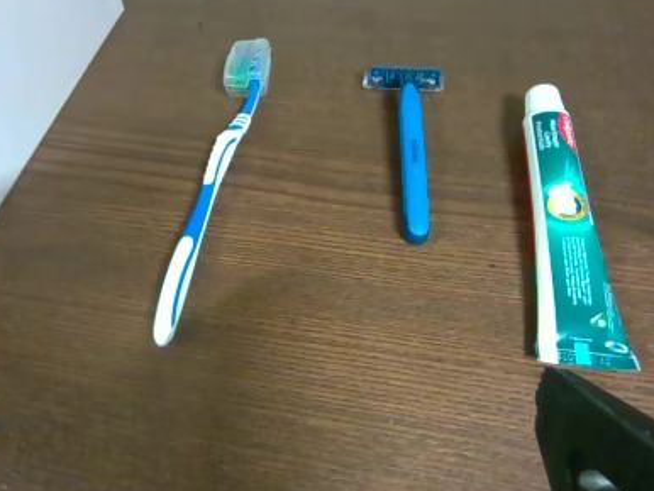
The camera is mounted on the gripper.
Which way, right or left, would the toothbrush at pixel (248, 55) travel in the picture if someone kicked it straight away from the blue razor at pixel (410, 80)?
left

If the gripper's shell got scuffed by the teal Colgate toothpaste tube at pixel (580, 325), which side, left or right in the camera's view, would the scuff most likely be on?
right

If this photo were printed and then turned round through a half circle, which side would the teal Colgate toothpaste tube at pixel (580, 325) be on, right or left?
left

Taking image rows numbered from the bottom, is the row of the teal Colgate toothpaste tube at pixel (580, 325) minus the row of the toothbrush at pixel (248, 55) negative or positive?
negative

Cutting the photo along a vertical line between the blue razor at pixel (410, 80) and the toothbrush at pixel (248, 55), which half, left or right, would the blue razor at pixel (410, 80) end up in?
right

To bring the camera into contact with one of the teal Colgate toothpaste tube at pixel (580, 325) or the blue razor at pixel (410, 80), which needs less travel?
the teal Colgate toothpaste tube

